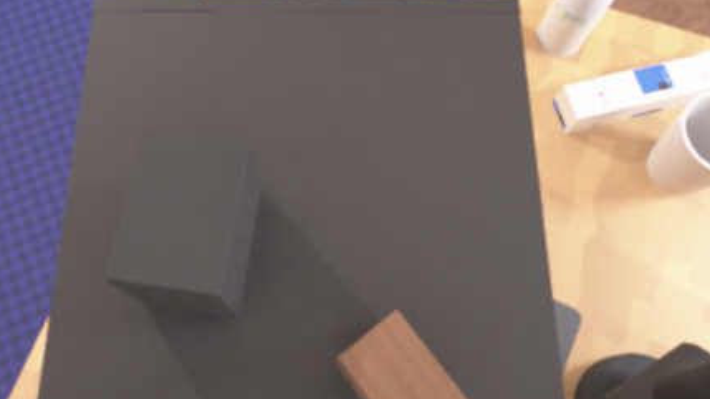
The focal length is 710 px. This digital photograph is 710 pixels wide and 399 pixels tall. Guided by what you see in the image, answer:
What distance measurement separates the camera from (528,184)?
44.7cm

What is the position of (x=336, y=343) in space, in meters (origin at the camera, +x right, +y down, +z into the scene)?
(-0.011, 0.080, 0.416)

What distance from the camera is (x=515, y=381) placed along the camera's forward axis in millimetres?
416

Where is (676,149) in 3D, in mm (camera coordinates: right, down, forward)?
(302, -49, 693)

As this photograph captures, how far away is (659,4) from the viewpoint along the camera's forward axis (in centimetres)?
109.6

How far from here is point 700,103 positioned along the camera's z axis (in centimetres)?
69.6

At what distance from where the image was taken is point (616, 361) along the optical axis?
0.683 metres

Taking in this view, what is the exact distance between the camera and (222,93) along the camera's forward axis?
0.454 m

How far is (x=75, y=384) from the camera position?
0.402m

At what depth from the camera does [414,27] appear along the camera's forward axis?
0.474 metres

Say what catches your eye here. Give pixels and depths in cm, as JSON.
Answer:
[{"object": "block", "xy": [402, 386], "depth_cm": 36.1}, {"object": "bottle", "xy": [578, 7], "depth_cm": 70.7}]
